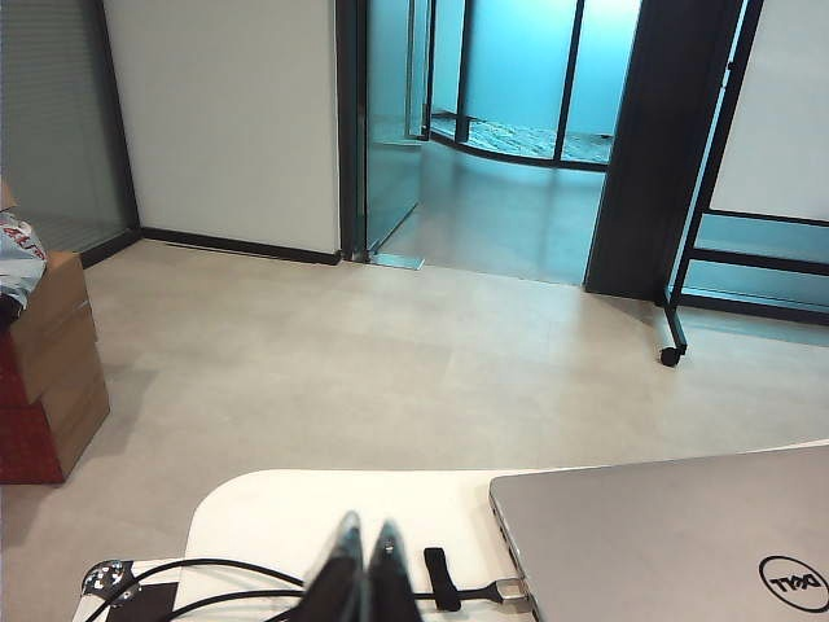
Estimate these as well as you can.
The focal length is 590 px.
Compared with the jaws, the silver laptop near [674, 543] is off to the right.
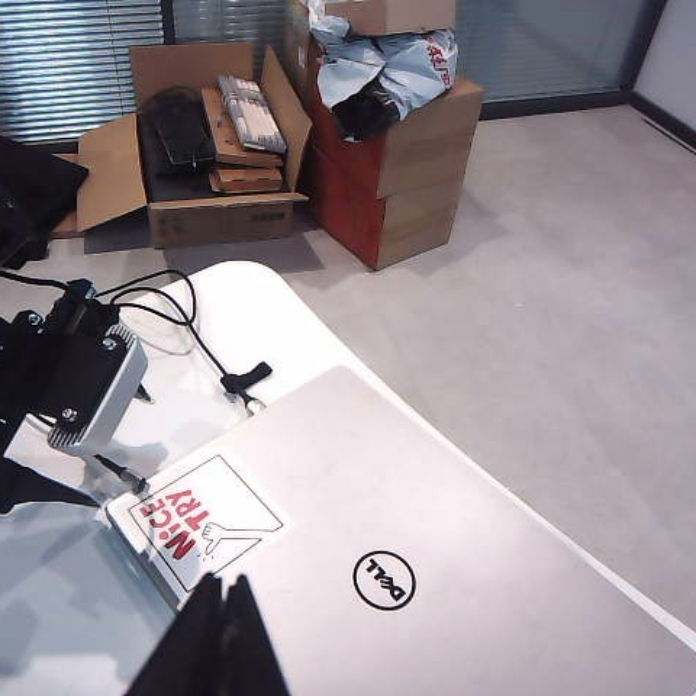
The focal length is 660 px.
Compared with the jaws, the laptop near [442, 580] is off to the right.
